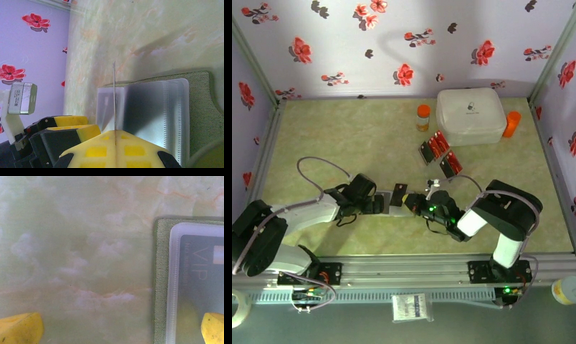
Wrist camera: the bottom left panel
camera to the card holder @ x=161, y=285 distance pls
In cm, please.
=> Approx. 10.1 cm
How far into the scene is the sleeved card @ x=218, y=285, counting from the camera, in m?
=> Approx. 0.103 m
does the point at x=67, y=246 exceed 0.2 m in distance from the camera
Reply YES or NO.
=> NO
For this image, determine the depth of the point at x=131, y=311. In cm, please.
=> Approx. 10.0 cm
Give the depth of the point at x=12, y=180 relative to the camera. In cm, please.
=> Approx. 9.2 cm
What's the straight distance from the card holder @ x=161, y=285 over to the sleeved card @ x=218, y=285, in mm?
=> Approx. 39 mm
